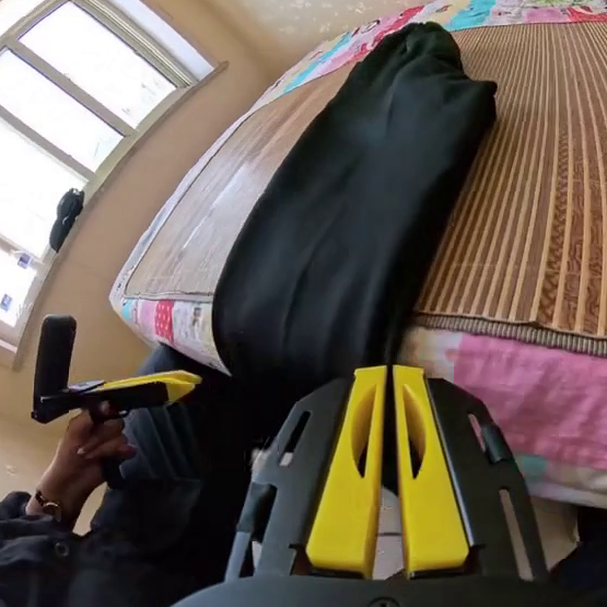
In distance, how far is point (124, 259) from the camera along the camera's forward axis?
1333 millimetres

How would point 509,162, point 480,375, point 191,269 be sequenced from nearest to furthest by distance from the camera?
point 480,375
point 509,162
point 191,269

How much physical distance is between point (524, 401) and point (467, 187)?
0.571ft

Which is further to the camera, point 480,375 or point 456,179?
point 456,179

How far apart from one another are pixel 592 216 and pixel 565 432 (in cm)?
13.6

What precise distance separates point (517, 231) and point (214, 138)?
5.444ft

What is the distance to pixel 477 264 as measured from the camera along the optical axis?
17.1 cm

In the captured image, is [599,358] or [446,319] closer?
[599,358]

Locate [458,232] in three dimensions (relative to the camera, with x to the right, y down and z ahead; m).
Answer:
(0.104, -0.054, 0.195)

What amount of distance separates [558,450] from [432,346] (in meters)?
0.091

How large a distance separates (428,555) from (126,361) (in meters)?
1.588

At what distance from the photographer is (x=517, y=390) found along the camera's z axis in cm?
12.2

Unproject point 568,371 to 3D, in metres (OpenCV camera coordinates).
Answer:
(0.124, 0.026, 0.106)

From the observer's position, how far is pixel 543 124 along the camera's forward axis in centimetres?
20.5

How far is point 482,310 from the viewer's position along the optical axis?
0.151 metres

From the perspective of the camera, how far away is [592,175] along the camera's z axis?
14.6cm

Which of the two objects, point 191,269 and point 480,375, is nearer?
point 480,375

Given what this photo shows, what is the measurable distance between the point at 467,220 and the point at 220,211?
48.1cm

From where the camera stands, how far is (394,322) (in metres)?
0.177

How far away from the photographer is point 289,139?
56.8cm

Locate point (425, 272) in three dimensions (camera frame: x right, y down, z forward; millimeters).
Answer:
(79, -22, 192)

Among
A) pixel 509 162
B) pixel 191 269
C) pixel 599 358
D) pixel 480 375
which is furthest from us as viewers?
pixel 191 269

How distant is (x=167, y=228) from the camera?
0.844 m
